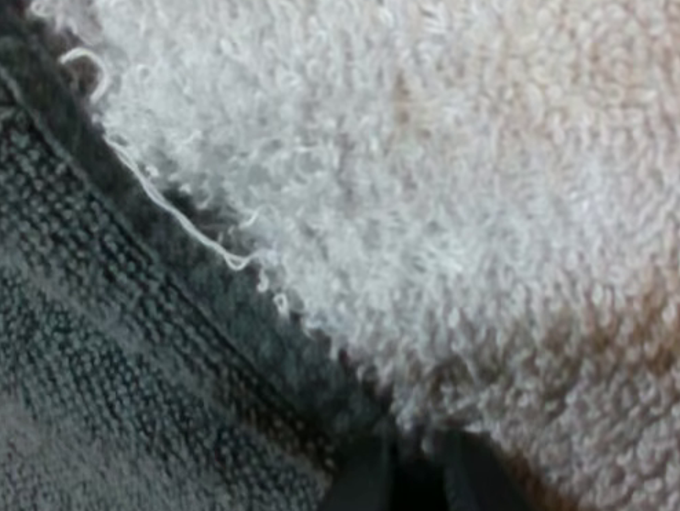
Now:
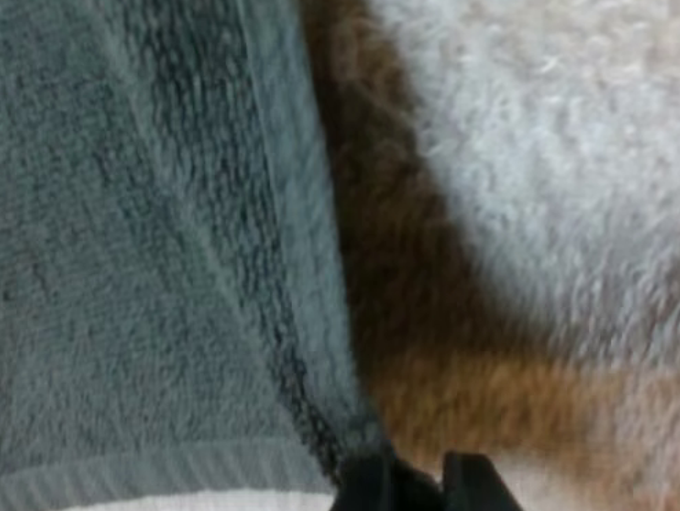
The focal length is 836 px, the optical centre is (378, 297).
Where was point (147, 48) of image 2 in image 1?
out of view
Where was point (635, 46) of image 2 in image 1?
[324, 199]
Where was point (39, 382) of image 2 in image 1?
out of view
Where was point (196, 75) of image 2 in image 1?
out of view
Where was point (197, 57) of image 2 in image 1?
out of view
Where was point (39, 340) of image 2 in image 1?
out of view
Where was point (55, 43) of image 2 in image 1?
out of view
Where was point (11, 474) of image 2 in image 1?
out of view
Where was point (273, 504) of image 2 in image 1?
out of view
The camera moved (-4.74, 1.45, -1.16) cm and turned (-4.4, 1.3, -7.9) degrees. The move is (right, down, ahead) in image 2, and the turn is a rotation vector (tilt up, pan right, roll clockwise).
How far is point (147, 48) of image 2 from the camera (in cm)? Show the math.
Match in image 1: out of view, so can't triangulate
Depth by eye ≈ 13.5 cm
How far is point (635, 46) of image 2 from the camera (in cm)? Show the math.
Match in image 1: (324, 199)
Lens distortion: small
With the camera's turn undone = (324, 199) rotated by (4.4, -1.3, 7.9) degrees = (323, 125)
Shift in x = 323 − 635 = -312 px
Pixels from centre = 323 − 378 = -55 px
Depth = (focal length × move right − pixels from centre × move ahead) ÷ shift = (836 × (-4.74) − (-55) × (-1.16)) ÷ (-312) = (-3962.64 − 63.8) ÷ (-312) = -4026.44 ÷ (-312) = 12.9 cm
